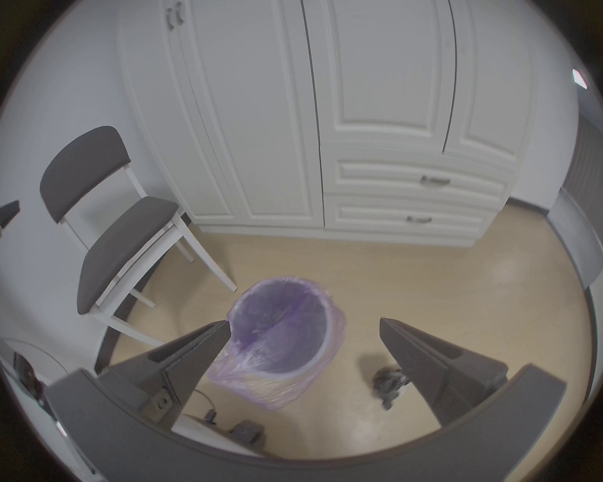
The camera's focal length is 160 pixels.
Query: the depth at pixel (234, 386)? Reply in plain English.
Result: About 8.9 in from the camera.
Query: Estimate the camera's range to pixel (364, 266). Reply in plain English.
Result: I'd estimate 25.9 in.
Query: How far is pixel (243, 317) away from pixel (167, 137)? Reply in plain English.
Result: It comes to 30.3 in.
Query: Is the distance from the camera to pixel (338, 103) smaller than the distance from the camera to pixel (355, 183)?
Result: Yes.
